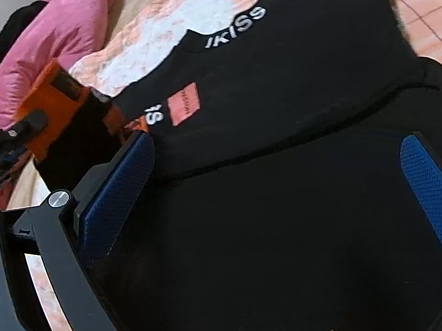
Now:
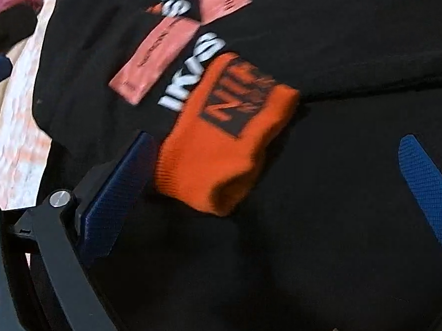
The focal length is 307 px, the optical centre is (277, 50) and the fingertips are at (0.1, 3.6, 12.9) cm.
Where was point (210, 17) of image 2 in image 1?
[177, 121]
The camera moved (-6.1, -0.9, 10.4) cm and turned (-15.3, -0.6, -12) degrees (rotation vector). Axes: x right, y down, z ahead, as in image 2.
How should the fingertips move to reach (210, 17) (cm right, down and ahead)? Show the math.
Same point in image 1: (177, 121)
Lens distortion: too large to triangulate
Depth by eye ≈ 22.7 cm
Right of the camera ≈ -5.1 cm
Down from the camera ≈ -2.5 cm
Offset = (right, down, depth) - fingertips = (-5.1, -2.5, 22.7) - (0.1, 3.6, 12.9) = (-5.2, -6.1, 9.8) cm
Between the fingers? no
